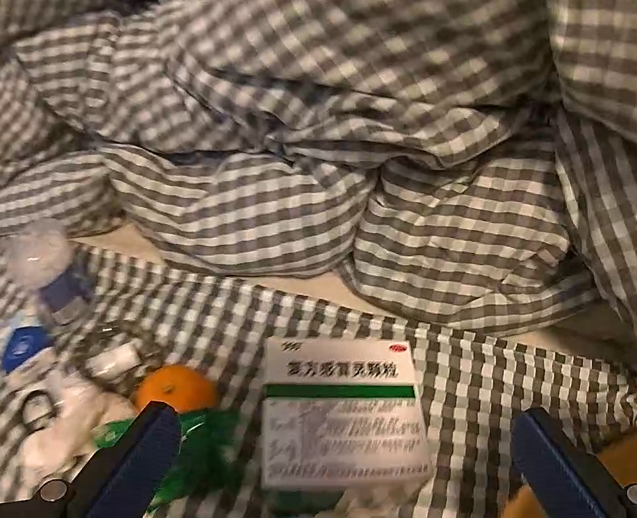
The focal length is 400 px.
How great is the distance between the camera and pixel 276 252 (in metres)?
0.332

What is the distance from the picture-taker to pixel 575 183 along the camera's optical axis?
0.235 meters

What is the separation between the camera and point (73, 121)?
373 millimetres

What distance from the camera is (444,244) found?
302mm

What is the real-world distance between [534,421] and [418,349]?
0.207 metres

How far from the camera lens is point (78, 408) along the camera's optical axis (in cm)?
20.1

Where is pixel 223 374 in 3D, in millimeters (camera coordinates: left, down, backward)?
(72, 85, -285)

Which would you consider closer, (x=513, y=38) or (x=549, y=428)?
(x=549, y=428)

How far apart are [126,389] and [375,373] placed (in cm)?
19.2

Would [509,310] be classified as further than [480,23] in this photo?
Yes

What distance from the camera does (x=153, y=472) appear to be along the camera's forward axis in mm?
86

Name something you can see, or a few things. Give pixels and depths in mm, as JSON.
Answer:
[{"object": "medicine box", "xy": [343, 421], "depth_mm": 169}]

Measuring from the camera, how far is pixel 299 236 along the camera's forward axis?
12.80 inches

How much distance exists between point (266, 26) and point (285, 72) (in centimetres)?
3.6

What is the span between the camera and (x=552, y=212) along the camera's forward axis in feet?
0.844

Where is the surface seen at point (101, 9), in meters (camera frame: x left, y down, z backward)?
(0.235, -0.270, -0.320)

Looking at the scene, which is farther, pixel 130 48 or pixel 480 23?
pixel 130 48

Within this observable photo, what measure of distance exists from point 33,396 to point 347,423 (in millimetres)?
258
